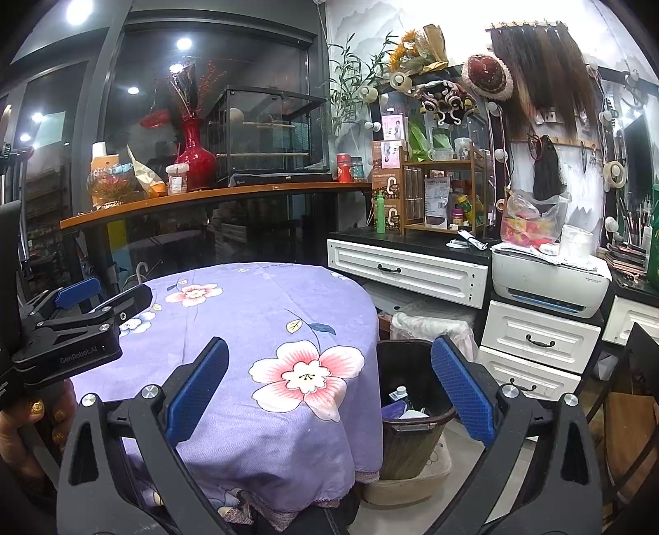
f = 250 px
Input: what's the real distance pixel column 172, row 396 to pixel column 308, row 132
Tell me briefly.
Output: ~181 cm
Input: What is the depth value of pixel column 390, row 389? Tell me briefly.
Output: About 69 cm from the camera.
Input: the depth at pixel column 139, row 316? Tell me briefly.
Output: Looks like 47 cm.
